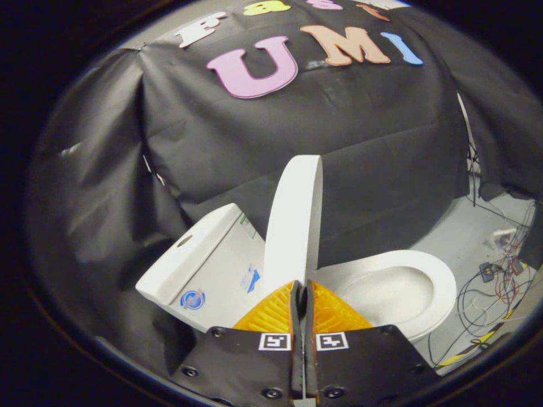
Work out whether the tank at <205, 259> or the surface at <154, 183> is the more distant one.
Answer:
The farther one is the surface at <154, 183>.
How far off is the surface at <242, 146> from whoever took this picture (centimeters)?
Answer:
61.6 centimeters or so.
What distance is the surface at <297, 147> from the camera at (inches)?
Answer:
It's roughly 23.8 inches from the lens.
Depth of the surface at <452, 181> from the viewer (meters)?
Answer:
Estimated at 0.615 meters.
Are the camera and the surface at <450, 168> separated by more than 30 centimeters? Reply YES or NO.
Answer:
YES
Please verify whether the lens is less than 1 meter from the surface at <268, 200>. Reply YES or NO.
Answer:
YES
